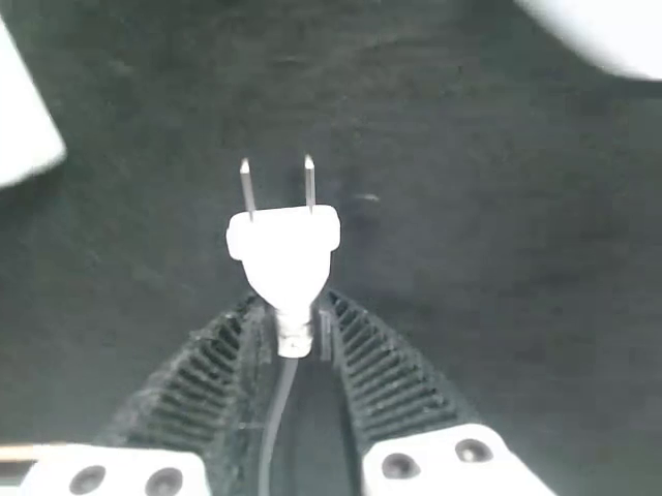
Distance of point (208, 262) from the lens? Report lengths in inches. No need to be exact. 5
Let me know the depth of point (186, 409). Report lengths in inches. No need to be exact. 3
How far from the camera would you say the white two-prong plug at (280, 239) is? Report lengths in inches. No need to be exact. 4
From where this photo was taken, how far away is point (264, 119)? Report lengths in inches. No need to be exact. 4
